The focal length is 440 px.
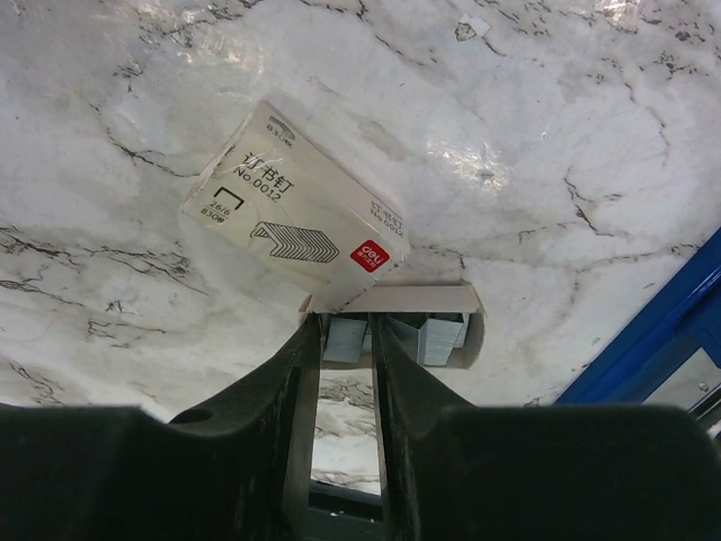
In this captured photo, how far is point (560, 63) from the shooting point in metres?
0.106

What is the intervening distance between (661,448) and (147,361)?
0.590 ft

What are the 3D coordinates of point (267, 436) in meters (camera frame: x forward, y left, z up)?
(0.073, 0.016, -0.027)

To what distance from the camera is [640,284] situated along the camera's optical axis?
0.151 m

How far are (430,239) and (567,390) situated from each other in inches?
4.03

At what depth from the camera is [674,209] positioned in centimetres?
13.2

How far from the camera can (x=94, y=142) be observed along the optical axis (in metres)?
0.118

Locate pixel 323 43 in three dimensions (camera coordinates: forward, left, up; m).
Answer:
(0.103, 0.009, 0.054)

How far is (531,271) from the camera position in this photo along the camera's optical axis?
147 mm

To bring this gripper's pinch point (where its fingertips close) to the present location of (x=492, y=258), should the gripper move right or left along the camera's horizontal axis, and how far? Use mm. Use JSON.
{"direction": "right", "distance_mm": 48}

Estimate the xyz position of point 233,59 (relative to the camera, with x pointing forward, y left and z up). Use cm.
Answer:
(10.5, 3.1, 5.1)

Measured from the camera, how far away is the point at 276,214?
0.114m

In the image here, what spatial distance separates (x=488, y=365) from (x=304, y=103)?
0.122m

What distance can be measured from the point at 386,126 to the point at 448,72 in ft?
0.065

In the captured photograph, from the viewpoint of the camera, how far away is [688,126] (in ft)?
0.381

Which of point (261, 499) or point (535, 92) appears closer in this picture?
point (261, 499)

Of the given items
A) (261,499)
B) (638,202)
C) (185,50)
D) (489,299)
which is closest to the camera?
(261,499)

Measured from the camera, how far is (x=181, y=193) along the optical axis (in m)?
0.128

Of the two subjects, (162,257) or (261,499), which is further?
(162,257)

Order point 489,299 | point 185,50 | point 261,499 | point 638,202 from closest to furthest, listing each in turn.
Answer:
point 261,499, point 185,50, point 638,202, point 489,299

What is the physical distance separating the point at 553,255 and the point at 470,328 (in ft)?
0.119

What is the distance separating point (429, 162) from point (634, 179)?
0.060 metres

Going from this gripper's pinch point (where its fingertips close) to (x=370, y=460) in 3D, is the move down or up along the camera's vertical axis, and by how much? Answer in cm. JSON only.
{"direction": "down", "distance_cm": 7.6}

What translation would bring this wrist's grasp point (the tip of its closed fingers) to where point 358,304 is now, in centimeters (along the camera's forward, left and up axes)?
(-0.8, -0.5, 0.9)

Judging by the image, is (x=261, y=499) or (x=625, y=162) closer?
(x=261, y=499)

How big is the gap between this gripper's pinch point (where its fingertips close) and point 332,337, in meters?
0.005

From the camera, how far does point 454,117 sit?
0.114 meters
